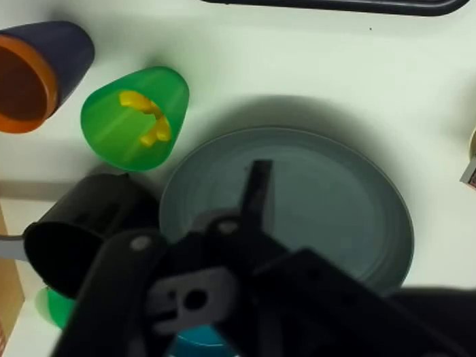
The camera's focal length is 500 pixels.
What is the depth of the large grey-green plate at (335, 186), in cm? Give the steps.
Actual span ≈ 23.0 cm
Edges: (174, 168), (413, 228)
Span in pixels = √((413 − 174)² + (228 − 168)²) = 246 px
Depth = focal length × actual span / span in pixels = 500 × 23.0 / 246 = 46.7 cm
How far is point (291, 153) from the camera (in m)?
0.475
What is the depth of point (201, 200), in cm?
50.8
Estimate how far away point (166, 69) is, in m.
0.451
